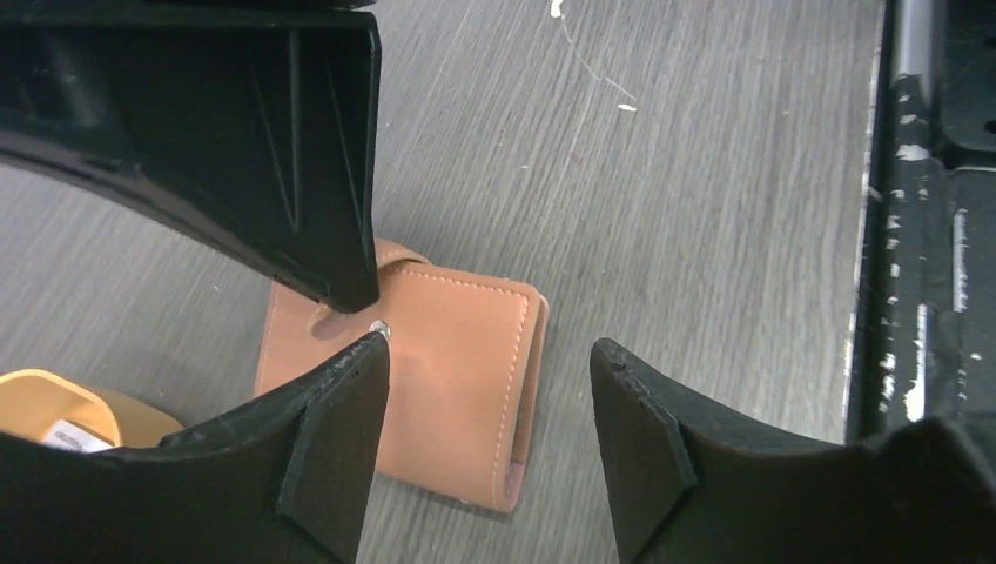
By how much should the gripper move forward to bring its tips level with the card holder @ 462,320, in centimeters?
around 0.9 centimeters
